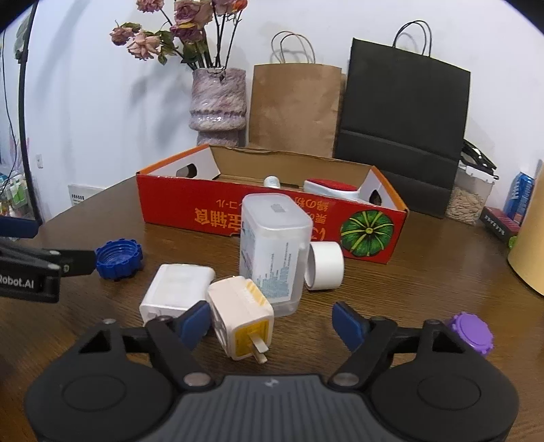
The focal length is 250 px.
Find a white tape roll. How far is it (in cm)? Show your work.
Pixel: (325, 265)
Edge pixels: (324, 241), (324, 289)
Size in the image = 289 - 241 = 48 px
Actual size ≈ 4.2 cm
Depth = focal length × actual size / size in the image = 250 × 4.2 / 48 = 21.9 cm
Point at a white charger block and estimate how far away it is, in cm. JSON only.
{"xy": [177, 289], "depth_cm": 17.6}
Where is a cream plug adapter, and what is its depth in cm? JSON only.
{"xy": [242, 321], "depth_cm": 14.4}
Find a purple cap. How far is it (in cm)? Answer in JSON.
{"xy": [471, 333], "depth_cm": 16.3}
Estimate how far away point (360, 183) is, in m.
0.45
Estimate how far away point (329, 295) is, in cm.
22.7
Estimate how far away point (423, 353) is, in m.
0.06
